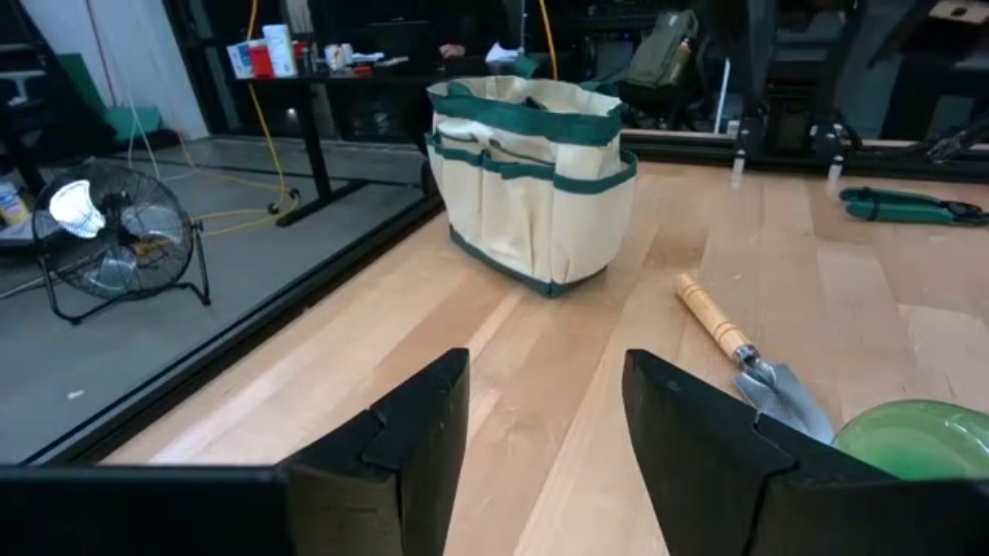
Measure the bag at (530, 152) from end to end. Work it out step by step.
Real size ≈ 16.7 cm
Endpoints: (527, 282), (533, 80)
Apparent size = √((533 - 527)² + (282 - 80)²) = 202 px
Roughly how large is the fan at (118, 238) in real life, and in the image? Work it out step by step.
Real size ≈ 61.8 cm
Endpoints: (39, 250), (198, 227)
Apparent size = √((198 - 39)² + (250 - 227)²) = 161 px
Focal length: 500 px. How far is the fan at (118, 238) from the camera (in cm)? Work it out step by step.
Distance from the camera = focal length × real size / apparent size = 500 × 61.8 / 161 = 191.9 cm
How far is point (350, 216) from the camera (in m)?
2.679
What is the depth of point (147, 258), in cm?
190.0
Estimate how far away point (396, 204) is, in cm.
280.3
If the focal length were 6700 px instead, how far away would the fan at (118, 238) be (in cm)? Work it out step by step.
Distance from the camera = focal length × real size / apparent size = 6700 × 61.8 / 161 = 2571.8 cm
